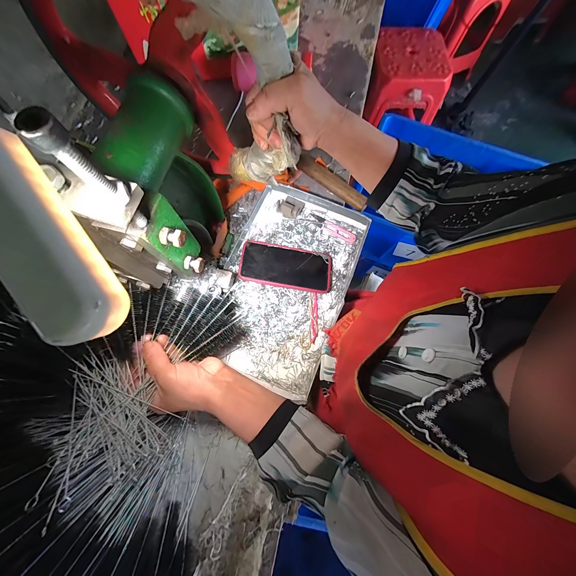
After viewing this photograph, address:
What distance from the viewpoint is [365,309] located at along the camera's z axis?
348mm

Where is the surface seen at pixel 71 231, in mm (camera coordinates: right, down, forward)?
(-78, -20, 88)

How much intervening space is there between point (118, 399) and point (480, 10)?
2017 mm

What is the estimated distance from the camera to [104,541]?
0.272 meters

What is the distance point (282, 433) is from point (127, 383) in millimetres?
187

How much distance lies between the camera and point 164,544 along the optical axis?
0.322m

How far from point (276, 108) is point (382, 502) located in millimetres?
371

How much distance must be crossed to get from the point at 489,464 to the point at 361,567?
187 mm

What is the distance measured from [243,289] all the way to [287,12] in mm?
560

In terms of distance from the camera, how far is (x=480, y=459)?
156 mm

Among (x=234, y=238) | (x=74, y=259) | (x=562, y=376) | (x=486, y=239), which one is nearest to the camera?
(x=74, y=259)

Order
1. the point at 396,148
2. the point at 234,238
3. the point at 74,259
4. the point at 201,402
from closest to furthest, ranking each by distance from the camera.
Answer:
the point at 74,259, the point at 201,402, the point at 396,148, the point at 234,238

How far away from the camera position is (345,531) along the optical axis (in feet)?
0.772

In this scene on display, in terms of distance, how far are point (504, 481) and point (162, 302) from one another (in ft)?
1.187

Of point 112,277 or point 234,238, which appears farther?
point 234,238

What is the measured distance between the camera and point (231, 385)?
0.288m

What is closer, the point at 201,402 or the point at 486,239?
the point at 486,239

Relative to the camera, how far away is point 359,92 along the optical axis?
57.6cm

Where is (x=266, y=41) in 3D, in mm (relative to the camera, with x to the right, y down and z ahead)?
(-17, -199, 195)

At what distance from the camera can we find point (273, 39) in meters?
0.196

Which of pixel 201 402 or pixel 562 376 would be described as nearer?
pixel 562 376

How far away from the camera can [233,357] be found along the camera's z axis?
0.401 m

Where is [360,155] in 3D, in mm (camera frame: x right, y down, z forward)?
(90, -165, 300)
